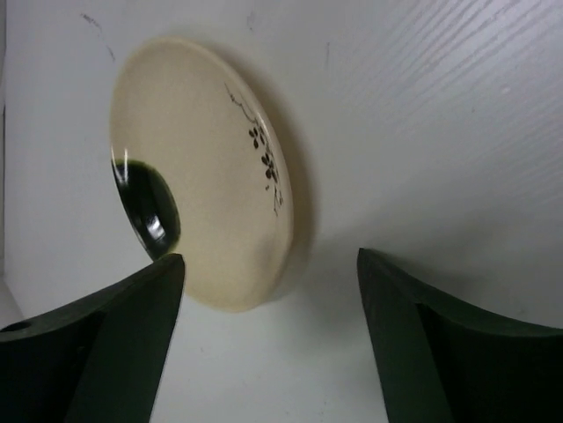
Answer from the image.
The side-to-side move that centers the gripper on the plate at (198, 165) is 0.041 m to the left.
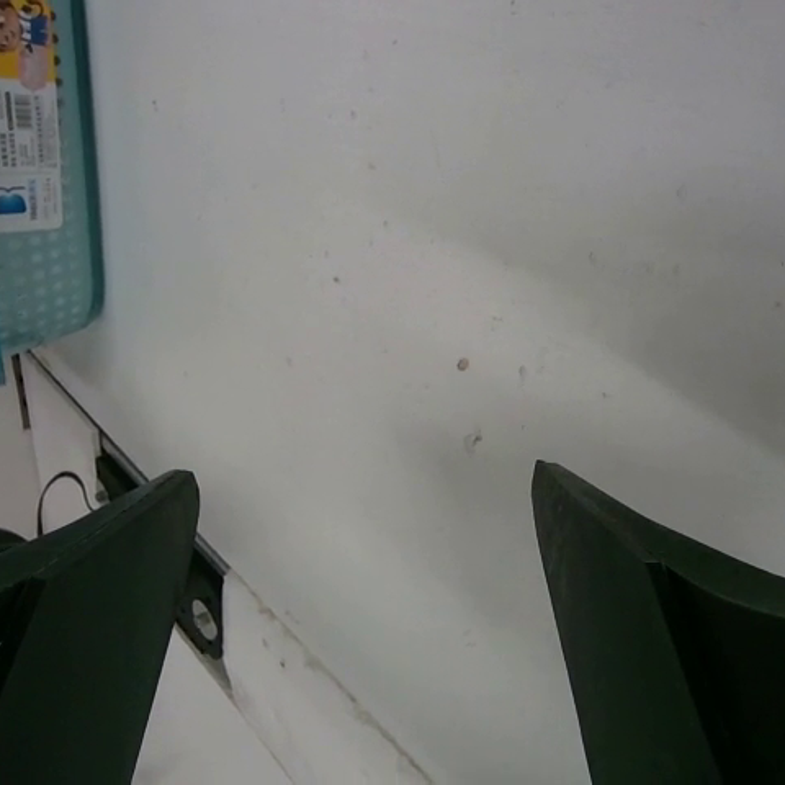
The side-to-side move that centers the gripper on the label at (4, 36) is 0.192 m to the left.
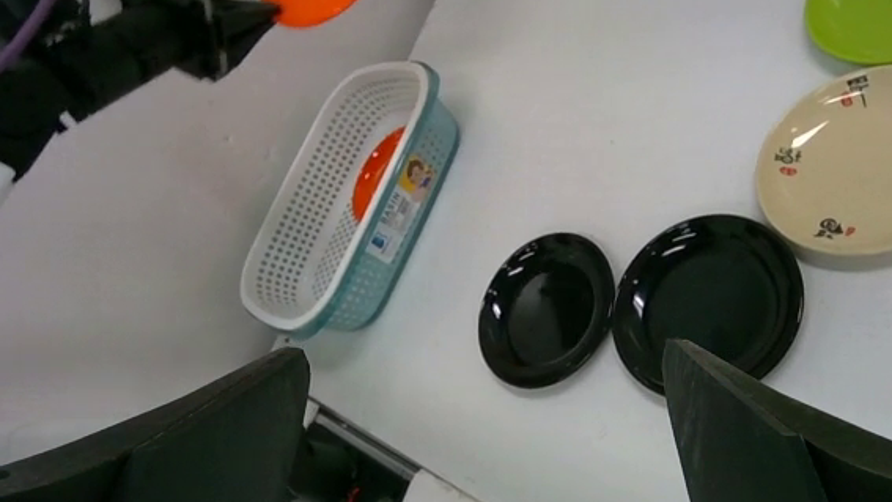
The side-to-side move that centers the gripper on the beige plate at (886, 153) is 0.274 m to the right.
